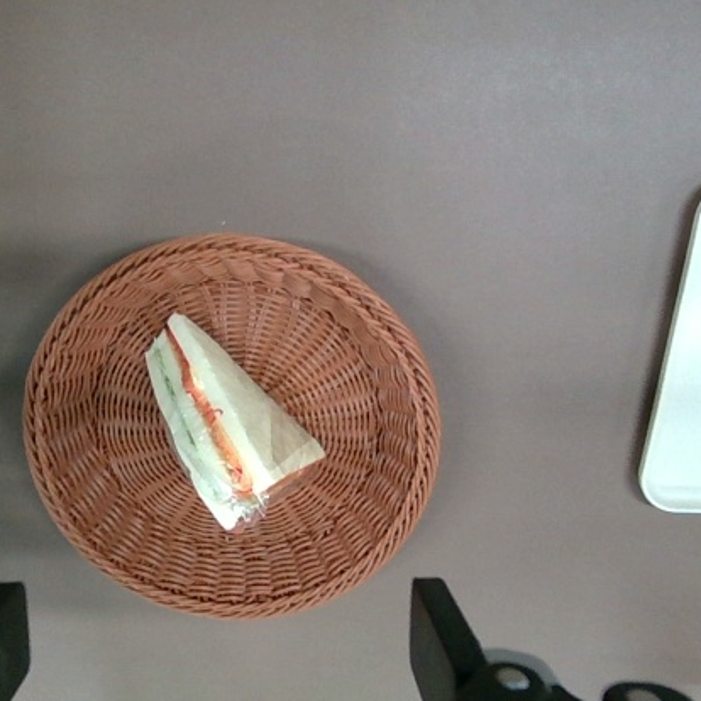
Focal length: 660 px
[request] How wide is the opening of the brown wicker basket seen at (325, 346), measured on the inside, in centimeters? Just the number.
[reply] 27.4
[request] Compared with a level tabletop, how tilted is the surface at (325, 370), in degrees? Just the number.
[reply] 2
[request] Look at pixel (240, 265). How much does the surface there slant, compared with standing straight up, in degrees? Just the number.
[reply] 30
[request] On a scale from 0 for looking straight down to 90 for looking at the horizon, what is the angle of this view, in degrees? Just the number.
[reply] 17
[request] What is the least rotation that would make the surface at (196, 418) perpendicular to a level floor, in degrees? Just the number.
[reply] 44
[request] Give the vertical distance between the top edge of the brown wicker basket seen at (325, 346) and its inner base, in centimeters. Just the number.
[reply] 4.6
